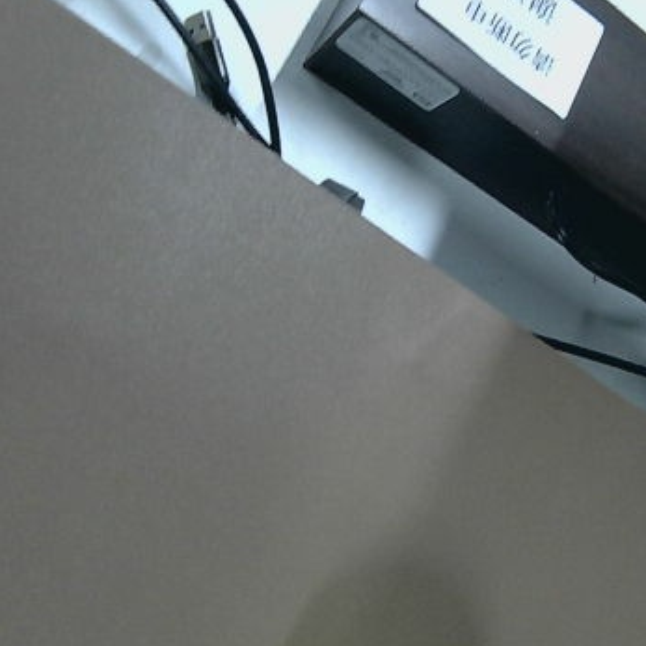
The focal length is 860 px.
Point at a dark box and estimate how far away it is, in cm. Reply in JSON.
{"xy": [462, 36], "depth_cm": 35.5}
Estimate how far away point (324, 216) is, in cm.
28.1
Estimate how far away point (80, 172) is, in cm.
24.8
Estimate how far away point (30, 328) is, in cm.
23.7
